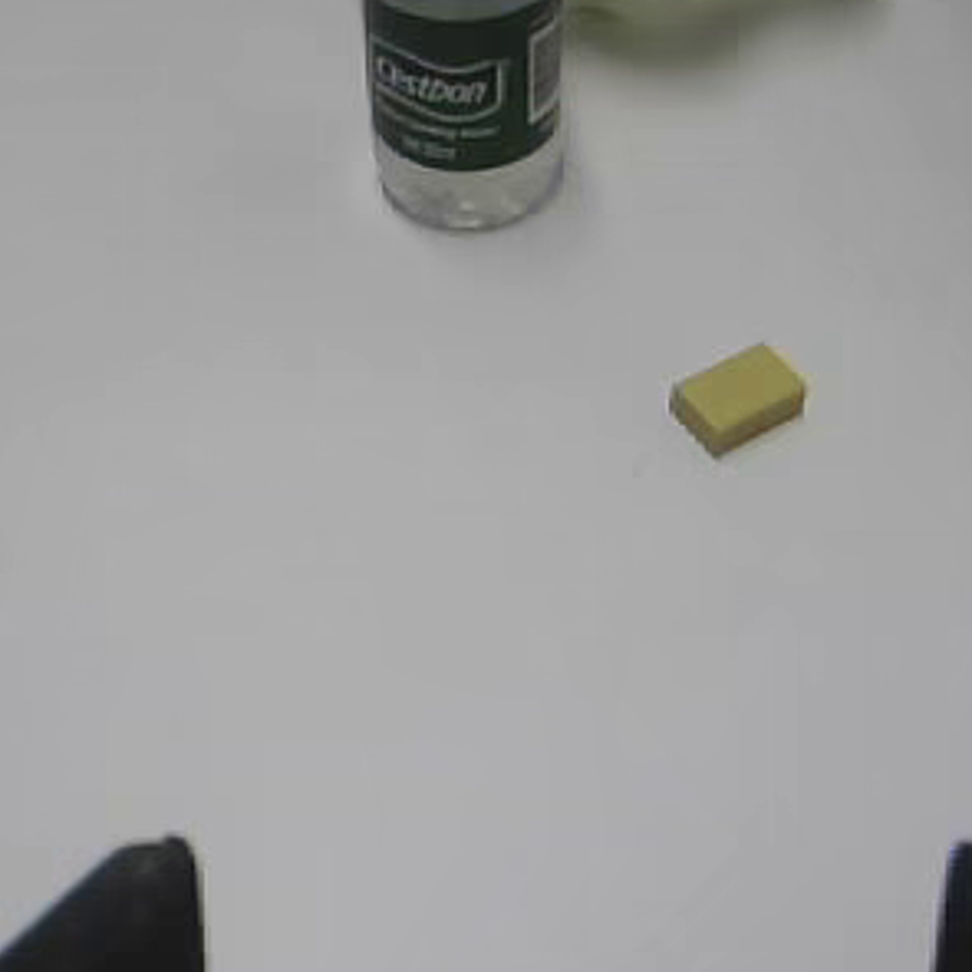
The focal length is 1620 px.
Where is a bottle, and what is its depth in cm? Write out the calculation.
Location: (462, 24)
Edge pixels: (364, 13), (565, 13)
Span in the image = 565 - 364 = 201 px
Real span ~ 5.6 cm
Distance from the camera = focal length * real span / span in the image = 1620 * 5.6 / 201 = 45.1 cm
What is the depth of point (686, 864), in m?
0.370
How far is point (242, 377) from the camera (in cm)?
46.1
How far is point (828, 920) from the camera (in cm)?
36.3
